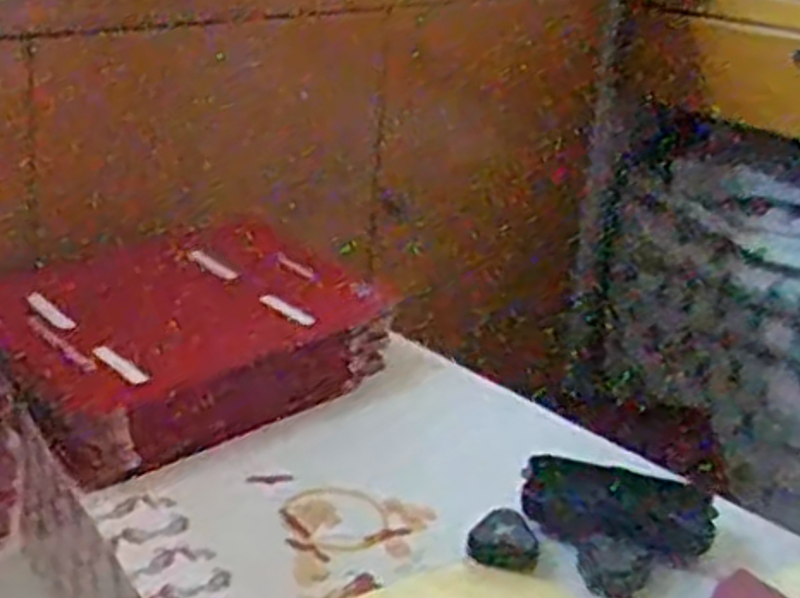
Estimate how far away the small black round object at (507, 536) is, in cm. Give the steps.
Opposite edges: (465, 543), (540, 543)
True span ≈ 4.3 cm
Span in pixels = 540 - 465 = 75 px
Focal length ≈ 1050 px
Depth = focal length * true span / span in pixels = 1050 * 4.3 / 75 = 60.2 cm
